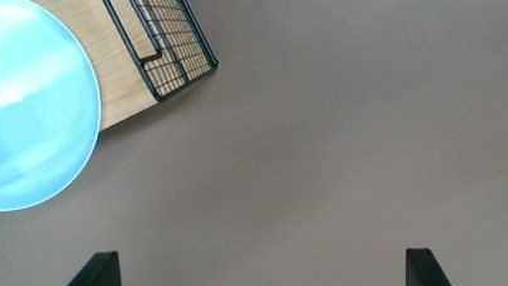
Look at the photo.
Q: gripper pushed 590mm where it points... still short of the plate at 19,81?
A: No
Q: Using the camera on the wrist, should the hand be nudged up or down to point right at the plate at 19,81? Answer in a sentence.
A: To be aimed dead at the plate at 19,81, I should move in my camera view up.
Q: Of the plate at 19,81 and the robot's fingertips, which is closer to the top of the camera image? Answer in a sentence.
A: The plate at 19,81 is closer to the top edge than the robot's fingertips.
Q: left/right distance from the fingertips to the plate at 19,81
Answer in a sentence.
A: The off-center distance of the plate at 19,81 from the gripper centerline is 218mm to the left.
